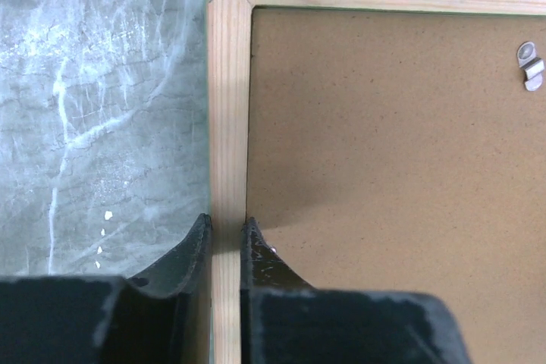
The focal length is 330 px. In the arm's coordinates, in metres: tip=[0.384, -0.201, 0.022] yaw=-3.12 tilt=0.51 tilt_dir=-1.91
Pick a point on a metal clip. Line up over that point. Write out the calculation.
Metal clip: pixel (532, 64)
Going straight down, the gripper lands at: (228, 214)
Offset right in the image: about 0.135 m
Offset up in the image: about 0.068 m
Image right, in the arm's axes = (cos(yaw), sin(yaw)) = (cos(-3.12), sin(-3.12)) = (-1.000, -0.022)
Image up, in the arm's axes = (-sin(yaw), cos(yaw)) = (0.022, -1.000)
Move = offset right * image right + offset up * image up = 0.135 * (-1.000, -0.022) + 0.068 * (0.022, -1.000) = (-0.134, -0.071) m
New position = tip + move = (0.384, -0.201) + (-0.134, -0.071) = (0.250, -0.272) m
Distance to move = sqrt((-0.134)^2 + (-0.071)^2) = 0.152 m
Lined up already (within 0.02 m)? 0.152 >= 0.02, so no
